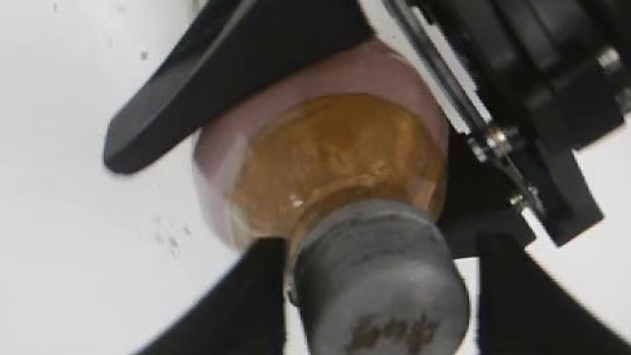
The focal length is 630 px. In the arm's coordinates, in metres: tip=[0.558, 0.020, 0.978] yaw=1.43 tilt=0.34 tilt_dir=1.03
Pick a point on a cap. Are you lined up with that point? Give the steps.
Cap: at (378, 302)
Spot straight below the gripper: (385, 288)
Error right in the picture: about -0.005 m
Error up in the picture: about 0.009 m (as if seen from straight overhead; perspective puts the point's pixel below the landing spot)
Picture right, in the arm's axes = (cos(yaw), sin(yaw)) = (cos(1.43), sin(1.43)) = (0.140, 0.990)
Picture up, in the arm's axes = (-sin(yaw), cos(yaw)) = (-0.990, 0.140)
Move = error right * picture right + error up * picture up = -0.005 * (0.140, 0.990) + 0.009 * (-0.990, 0.140) = (-0.010, -0.004) m
New position = tip + move = (0.558, 0.020) + (-0.010, -0.004) = (0.548, 0.016) m
Distance to move = sqrt((-0.010)^2 + (-0.004)^2) = 0.011 m
Lined up (within 0.02 m)? 0.011 < 0.02, so yes
